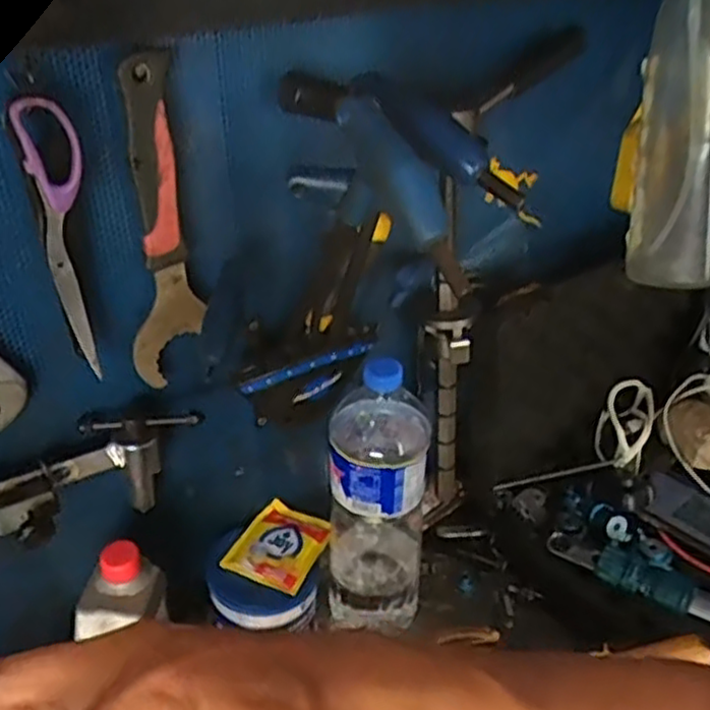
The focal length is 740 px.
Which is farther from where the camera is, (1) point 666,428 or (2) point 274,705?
(1) point 666,428

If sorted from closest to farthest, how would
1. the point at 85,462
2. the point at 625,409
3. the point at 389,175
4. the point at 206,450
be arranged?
the point at 389,175 → the point at 85,462 → the point at 206,450 → the point at 625,409

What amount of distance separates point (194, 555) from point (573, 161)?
55.4cm

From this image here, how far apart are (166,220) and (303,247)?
111 mm

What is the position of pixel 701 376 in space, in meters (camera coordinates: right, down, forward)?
(0.397, 0.025, 0.843)

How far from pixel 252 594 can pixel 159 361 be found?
239mm

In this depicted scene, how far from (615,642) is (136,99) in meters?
0.618

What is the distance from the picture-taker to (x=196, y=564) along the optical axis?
677mm

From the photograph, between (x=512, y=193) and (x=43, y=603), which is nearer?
(x=512, y=193)

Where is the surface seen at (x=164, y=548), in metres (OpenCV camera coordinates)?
(-0.174, 0.177, 0.670)

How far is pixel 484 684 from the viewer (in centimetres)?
29.9

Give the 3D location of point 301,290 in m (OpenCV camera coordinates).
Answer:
(-0.044, -0.053, 0.603)

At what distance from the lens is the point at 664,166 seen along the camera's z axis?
466 millimetres

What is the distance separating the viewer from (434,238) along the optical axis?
1.344 ft

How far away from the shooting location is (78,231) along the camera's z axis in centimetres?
52.0

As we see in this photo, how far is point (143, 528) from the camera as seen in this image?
655mm

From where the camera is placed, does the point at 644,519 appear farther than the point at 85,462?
Yes

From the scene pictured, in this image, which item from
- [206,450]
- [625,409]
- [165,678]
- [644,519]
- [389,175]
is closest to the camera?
[165,678]

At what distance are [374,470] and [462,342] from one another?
0.549 ft

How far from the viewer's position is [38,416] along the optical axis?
55.2 cm

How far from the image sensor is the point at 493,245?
78.2 cm

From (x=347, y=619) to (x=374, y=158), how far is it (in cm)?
47.4

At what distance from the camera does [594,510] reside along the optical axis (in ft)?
2.537
